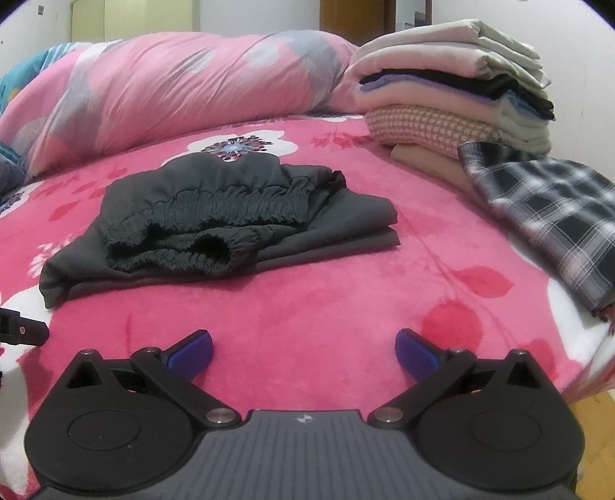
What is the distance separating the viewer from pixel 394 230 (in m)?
0.225

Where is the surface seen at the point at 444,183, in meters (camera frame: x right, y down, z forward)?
(0.201, -0.114, 0.370)

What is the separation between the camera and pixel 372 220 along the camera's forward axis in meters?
0.220

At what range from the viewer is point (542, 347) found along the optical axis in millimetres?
135

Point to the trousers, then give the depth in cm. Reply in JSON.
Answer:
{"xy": [215, 219], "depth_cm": 21.7}

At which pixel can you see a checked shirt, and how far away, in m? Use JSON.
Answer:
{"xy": [549, 215], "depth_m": 0.203}

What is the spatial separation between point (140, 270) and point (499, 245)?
303mm

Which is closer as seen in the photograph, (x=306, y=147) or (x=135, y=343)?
(x=135, y=343)

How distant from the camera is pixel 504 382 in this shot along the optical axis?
61 mm

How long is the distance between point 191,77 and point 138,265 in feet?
1.857

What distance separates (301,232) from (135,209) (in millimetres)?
152

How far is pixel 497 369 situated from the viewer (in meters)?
0.068

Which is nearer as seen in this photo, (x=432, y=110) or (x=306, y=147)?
(x=432, y=110)

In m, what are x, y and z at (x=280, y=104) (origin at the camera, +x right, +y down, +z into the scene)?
(-0.062, -0.414, 0.673)

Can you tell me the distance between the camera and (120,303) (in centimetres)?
16.9

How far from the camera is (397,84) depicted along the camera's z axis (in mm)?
380

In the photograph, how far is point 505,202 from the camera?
0.249m

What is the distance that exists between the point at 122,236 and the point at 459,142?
40.1cm

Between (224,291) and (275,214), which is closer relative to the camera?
(224,291)

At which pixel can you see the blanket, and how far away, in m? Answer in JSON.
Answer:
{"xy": [346, 315], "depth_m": 0.165}
